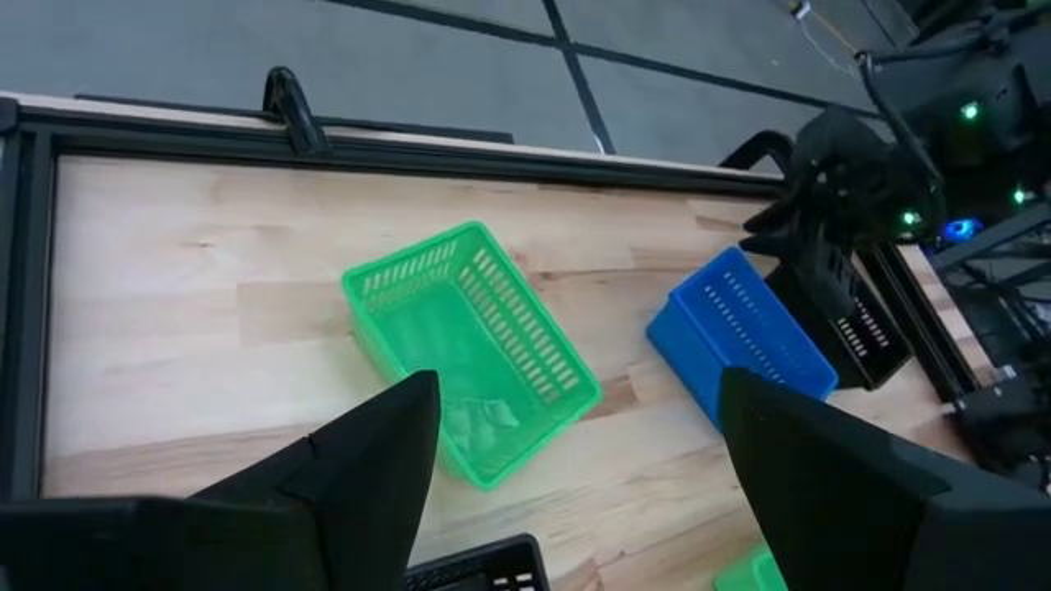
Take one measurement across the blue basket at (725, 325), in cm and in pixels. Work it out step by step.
Real span: about 12.0 cm
Edges: (689, 390), (789, 312)
Span in the image = sqrt((789 - 689)^2 + (390 - 312)^2) = 127 px
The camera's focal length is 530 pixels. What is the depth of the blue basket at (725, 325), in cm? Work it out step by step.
Distance from the camera = focal length * real span / span in the image = 530 * 12.0 / 127 = 50.1 cm
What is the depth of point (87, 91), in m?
1.141
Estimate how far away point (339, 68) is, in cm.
149.7
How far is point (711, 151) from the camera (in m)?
2.286
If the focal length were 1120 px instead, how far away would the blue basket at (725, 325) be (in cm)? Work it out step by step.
Distance from the camera = focal length * real span / span in the image = 1120 * 12.0 / 127 = 105.8 cm
